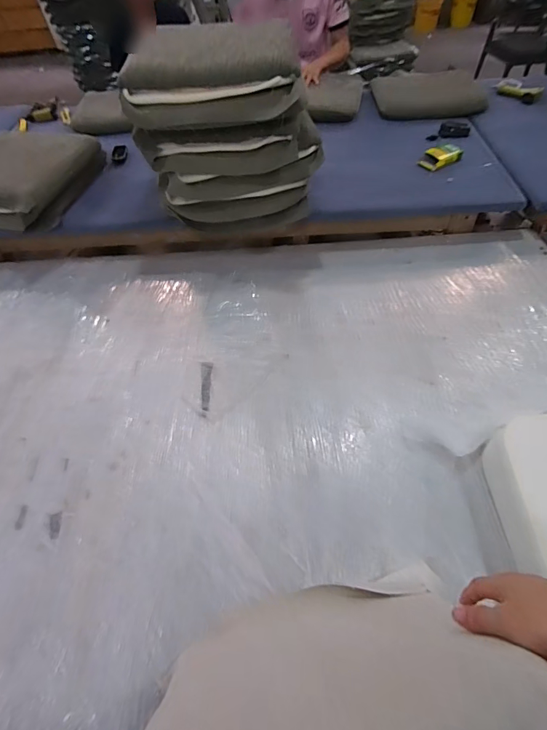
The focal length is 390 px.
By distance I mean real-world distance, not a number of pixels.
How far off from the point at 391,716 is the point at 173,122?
113.8 centimetres

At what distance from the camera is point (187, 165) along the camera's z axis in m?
1.011

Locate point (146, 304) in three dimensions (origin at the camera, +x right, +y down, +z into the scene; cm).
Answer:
(-38.7, -19.0, 121.0)

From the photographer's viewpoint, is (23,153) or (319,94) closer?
(23,153)

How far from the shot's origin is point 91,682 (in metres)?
0.712

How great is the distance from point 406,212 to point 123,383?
1.071m

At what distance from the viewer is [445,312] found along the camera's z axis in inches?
43.41

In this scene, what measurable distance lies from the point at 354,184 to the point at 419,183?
0.221 metres

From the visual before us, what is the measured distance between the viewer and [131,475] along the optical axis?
908mm

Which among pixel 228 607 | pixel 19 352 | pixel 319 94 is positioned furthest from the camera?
pixel 319 94

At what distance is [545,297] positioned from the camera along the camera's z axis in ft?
3.612

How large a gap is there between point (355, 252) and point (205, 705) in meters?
1.161

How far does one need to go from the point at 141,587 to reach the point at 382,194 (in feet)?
4.258

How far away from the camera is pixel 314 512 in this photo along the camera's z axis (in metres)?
0.833

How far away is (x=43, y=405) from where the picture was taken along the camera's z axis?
1031 millimetres

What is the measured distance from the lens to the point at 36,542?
2.783 feet

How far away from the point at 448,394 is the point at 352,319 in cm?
32.3

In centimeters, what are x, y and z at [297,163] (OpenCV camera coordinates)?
(6.8, -56.1, 104.1)

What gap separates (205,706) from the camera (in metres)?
0.477

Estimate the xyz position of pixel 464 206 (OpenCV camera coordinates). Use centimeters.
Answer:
(63.5, -52.7, 123.5)

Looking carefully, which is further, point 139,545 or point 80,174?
point 80,174

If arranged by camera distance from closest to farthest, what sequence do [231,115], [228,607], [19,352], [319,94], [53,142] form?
[228,607] < [231,115] < [19,352] < [53,142] < [319,94]

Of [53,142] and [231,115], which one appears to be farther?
[53,142]
